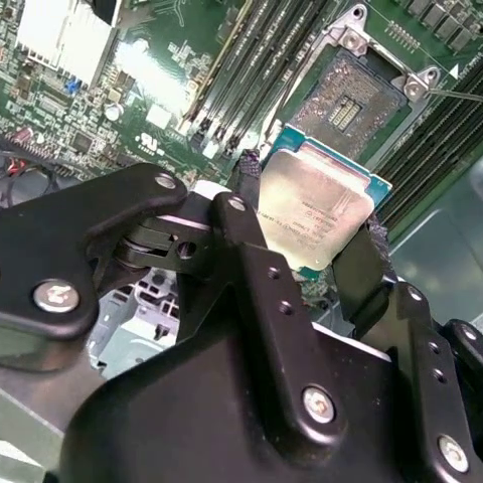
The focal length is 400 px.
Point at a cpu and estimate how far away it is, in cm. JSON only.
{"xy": [321, 216], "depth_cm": 14.7}
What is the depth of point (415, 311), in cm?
11.1
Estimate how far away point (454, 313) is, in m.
0.216
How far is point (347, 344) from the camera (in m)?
0.090
